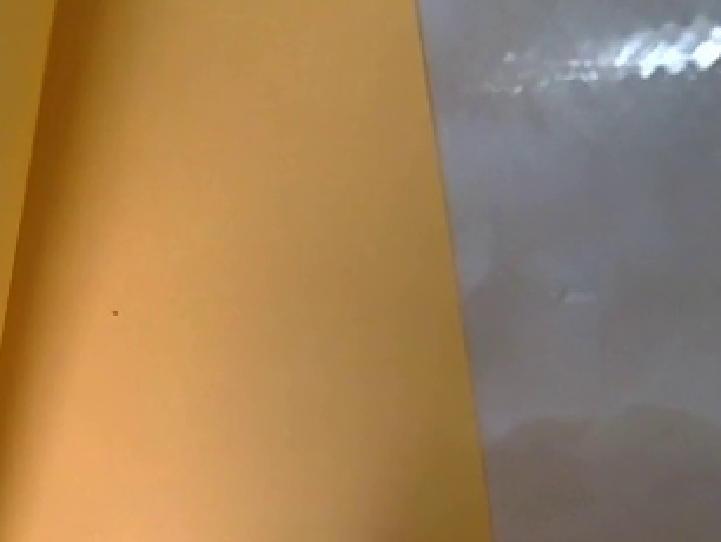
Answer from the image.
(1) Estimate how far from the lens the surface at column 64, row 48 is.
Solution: 8.5 cm
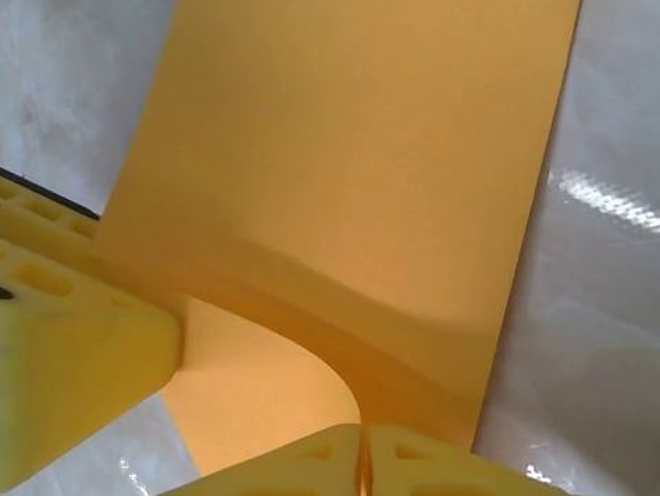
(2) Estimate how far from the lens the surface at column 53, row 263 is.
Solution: 11.7 cm
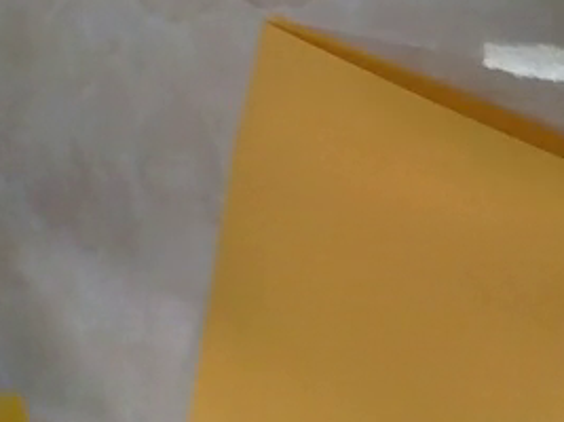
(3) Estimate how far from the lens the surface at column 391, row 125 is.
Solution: 13.3 cm
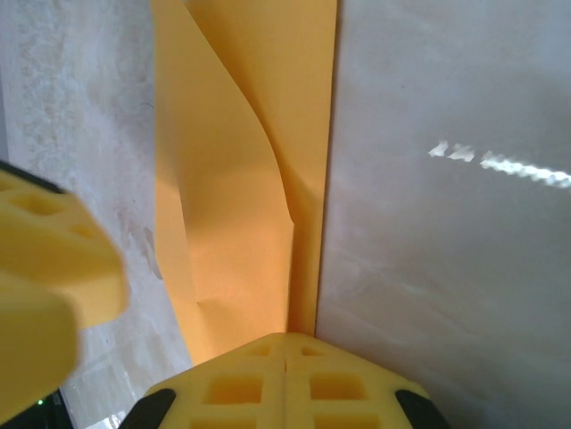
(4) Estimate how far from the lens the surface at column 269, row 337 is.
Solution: 8.6 cm
